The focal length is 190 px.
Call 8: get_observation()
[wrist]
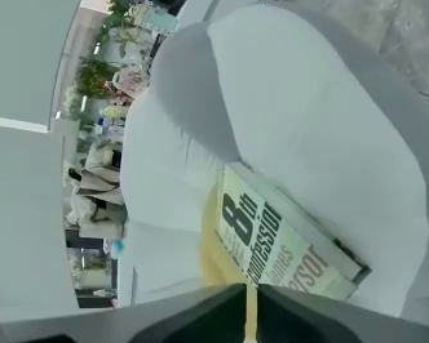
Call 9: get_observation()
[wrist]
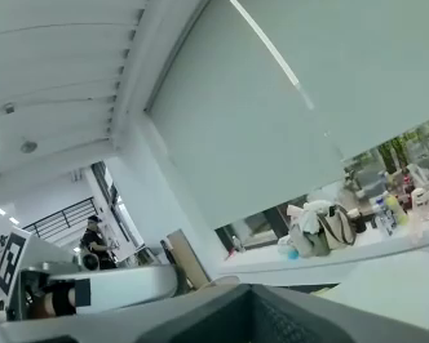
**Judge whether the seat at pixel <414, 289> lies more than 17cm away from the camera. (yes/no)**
Yes

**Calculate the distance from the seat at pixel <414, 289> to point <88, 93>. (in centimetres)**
About 321.8cm

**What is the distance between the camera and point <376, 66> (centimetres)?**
About 75.3cm

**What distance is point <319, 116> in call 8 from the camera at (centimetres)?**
About 17.3cm

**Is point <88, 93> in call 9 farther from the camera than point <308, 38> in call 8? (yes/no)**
Yes

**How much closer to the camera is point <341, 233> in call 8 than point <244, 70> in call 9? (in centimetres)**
120.5cm

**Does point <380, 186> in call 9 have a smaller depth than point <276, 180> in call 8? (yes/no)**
No

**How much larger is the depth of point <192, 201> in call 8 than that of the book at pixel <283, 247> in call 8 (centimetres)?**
About 36.7cm

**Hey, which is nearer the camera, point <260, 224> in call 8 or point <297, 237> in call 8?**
Point <297, 237> in call 8

